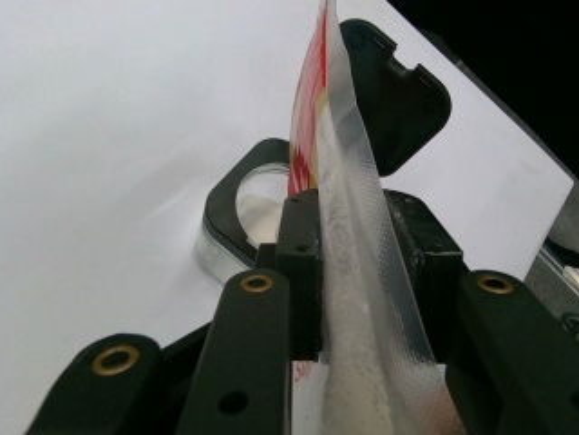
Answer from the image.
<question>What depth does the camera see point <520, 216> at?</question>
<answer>Roughly 15.2 in.</answer>
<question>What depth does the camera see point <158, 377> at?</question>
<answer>Roughly 2.4 in.</answer>
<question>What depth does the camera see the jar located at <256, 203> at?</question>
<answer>Roughly 12.2 in.</answer>
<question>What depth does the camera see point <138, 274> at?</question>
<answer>Roughly 10.5 in.</answer>
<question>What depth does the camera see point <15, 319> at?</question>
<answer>Roughly 9.4 in.</answer>
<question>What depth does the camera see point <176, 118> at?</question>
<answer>Roughly 12.4 in.</answer>
